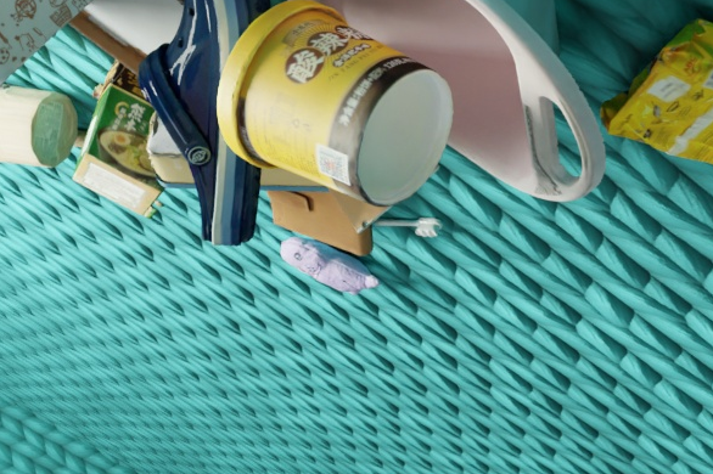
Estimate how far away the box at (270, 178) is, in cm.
93.4
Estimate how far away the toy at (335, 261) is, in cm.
120.7
